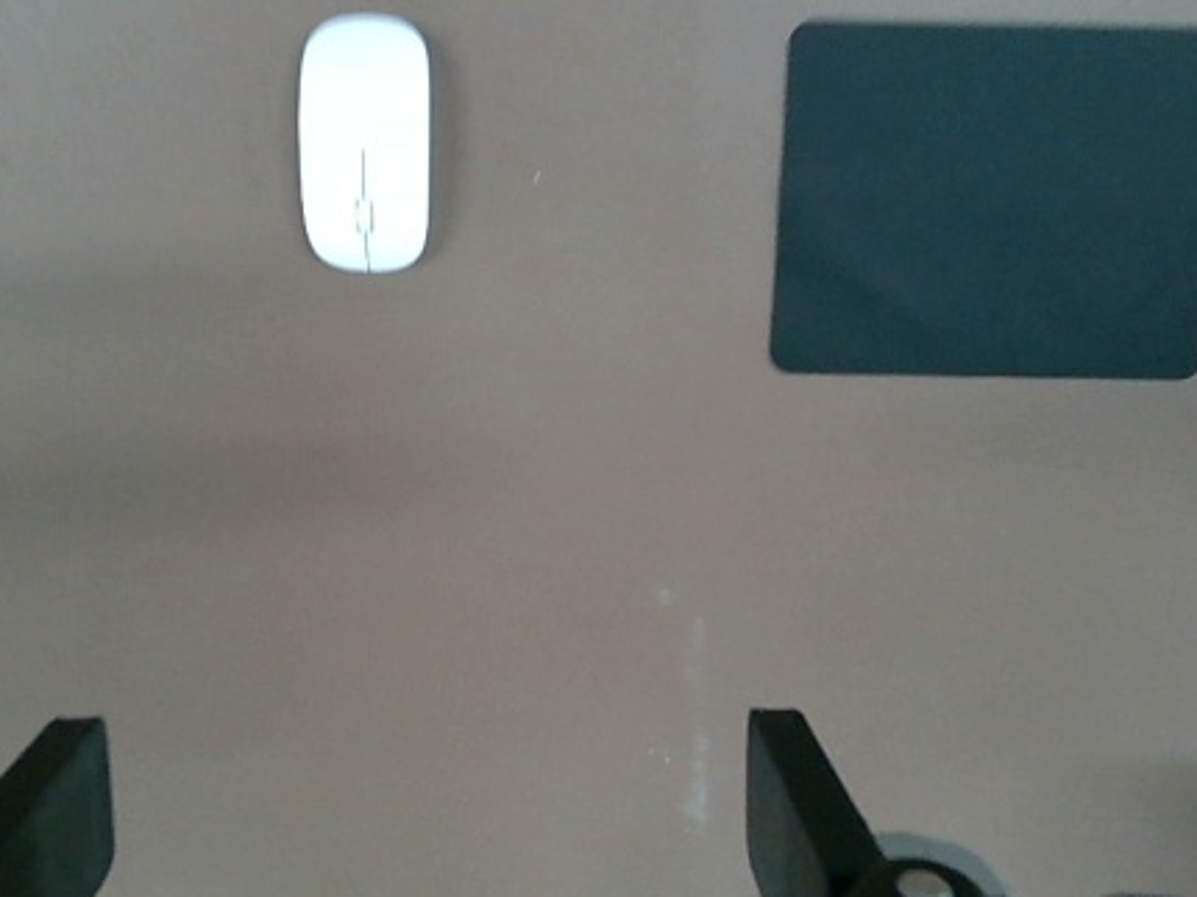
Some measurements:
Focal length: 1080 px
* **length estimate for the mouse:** 4 inches
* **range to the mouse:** 19 inches
